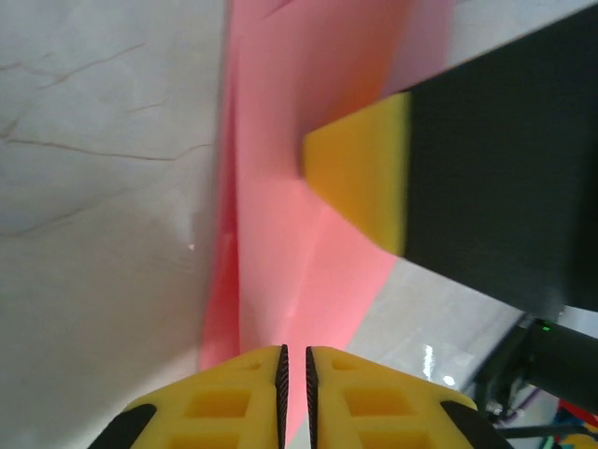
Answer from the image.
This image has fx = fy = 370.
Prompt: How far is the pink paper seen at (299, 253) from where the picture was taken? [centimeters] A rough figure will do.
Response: Approximately 12 cm

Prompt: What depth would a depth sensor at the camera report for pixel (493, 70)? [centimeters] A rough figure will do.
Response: Approximately 6 cm

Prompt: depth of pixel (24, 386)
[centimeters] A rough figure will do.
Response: Approximately 7 cm

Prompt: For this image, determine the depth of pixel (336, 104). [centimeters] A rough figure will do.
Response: Approximately 11 cm

